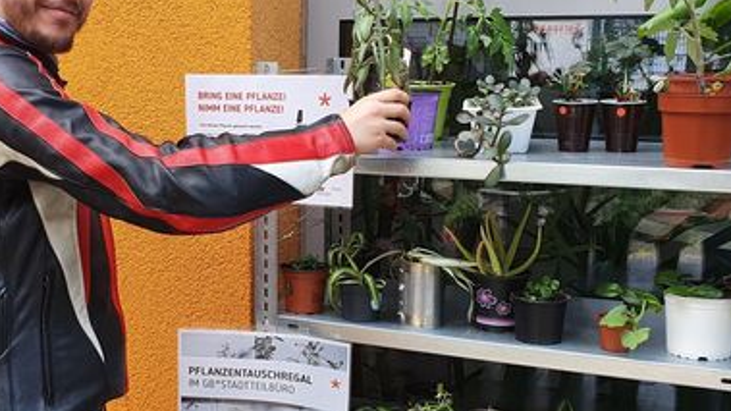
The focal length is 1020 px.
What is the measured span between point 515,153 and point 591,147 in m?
0.24

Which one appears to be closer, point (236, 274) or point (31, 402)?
point (31, 402)

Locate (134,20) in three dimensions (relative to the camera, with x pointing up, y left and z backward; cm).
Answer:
(42, 52, -226)

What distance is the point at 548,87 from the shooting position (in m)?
2.21

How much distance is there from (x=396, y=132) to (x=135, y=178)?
42 centimetres

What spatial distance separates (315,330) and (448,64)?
0.65m

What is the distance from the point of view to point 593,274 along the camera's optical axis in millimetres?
2172

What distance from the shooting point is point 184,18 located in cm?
219

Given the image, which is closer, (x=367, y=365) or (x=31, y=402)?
(x=31, y=402)

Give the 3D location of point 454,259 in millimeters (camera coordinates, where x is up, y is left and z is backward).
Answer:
(-105, -168, -1988)

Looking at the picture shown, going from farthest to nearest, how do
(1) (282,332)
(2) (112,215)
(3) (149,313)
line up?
(3) (149,313), (1) (282,332), (2) (112,215)

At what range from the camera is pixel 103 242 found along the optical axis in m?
1.78

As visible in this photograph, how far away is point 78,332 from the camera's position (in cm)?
166

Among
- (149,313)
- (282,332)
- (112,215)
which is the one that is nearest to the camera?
(112,215)

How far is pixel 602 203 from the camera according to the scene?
84.8 inches

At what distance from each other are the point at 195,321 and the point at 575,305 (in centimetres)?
82

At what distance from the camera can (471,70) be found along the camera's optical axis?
2.25 metres

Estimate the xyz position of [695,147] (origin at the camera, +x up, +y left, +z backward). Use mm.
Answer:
(93, -529, -1719)

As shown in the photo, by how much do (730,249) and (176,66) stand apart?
1.20m

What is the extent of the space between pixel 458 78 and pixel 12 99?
1058 mm

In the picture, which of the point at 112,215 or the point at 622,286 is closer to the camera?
the point at 112,215

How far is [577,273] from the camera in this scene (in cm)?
217

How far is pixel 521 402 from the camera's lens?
229cm
